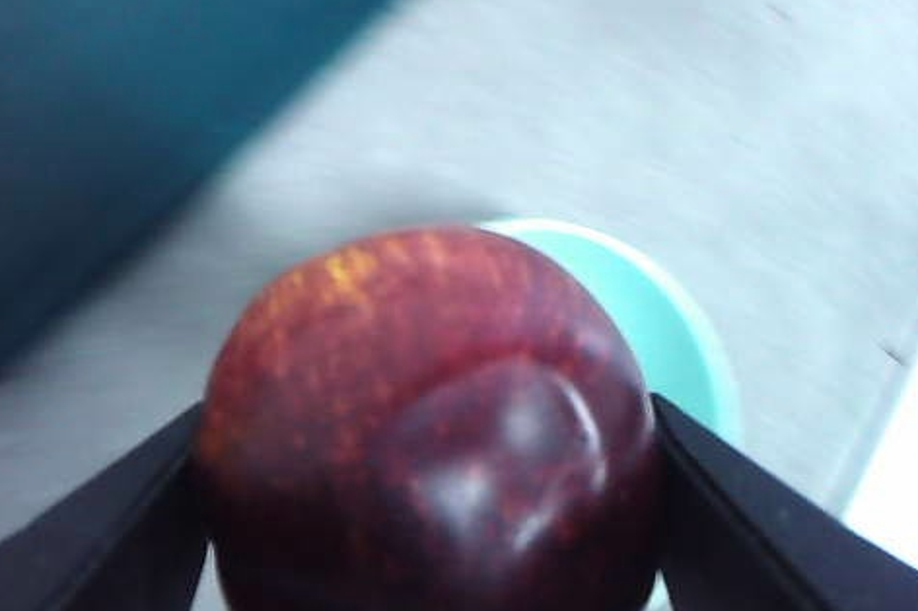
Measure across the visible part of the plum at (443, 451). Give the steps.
Real size ≈ 5.3 cm
Opposite edges: (197, 451), (656, 451)
Size in pixels = 656 - 197 = 459 px
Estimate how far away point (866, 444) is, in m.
0.35
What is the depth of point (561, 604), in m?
0.09
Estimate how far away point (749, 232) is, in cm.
36.6
